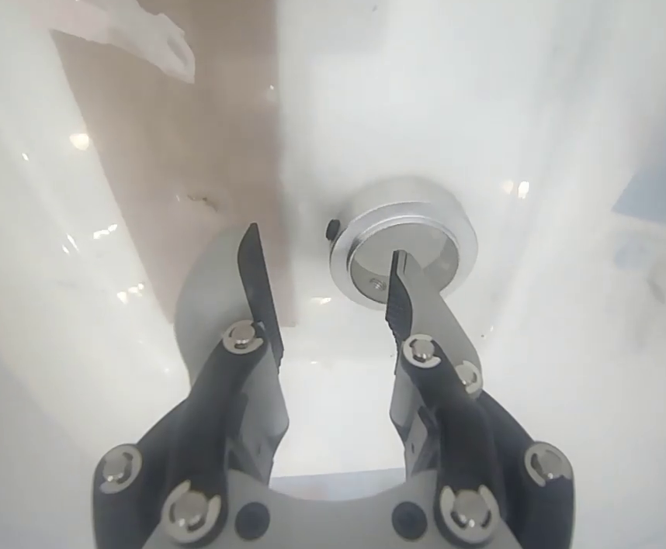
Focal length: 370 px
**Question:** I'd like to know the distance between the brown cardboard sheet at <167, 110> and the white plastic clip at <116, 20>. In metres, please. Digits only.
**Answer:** 0.024

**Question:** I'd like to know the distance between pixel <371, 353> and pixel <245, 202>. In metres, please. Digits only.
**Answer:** 0.097

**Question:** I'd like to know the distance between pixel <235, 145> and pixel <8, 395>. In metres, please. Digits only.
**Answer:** 0.236

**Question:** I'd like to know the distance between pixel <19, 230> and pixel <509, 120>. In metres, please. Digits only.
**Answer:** 0.175

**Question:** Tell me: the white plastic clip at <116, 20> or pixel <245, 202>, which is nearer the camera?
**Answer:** white plastic clip at <116, 20>

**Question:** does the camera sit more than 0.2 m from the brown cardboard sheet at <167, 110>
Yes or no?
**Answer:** no

